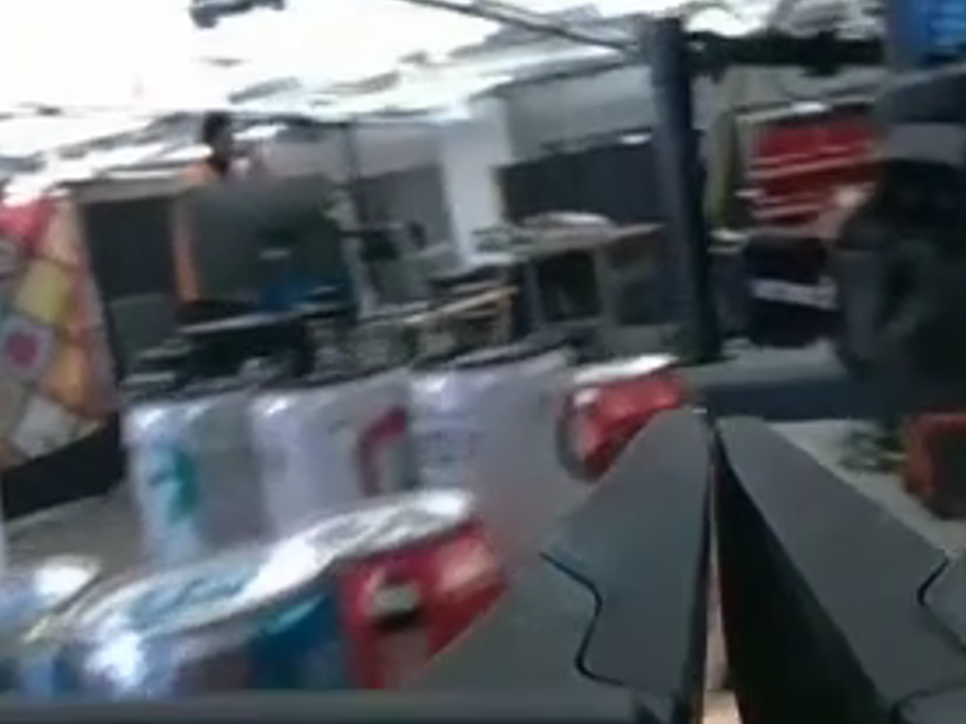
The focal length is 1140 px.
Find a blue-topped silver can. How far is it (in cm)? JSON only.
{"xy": [225, 624], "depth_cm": 21.1}
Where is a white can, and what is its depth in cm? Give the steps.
Position in the image: (334, 414)
Edges: (260, 463), (407, 432)
Apparent size = sqrt((407 - 260)^2 + (463 - 432)^2) = 150 px
Actual size: about 5.0 cm
Distance from the camera = focal length * actual size / apparent size = 1140 * 5.0 / 150 = 38.0 cm
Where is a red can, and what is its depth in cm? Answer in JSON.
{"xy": [404, 547], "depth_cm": 28.3}
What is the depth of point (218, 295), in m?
4.096
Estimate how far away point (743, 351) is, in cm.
133.6
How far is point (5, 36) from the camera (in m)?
5.232
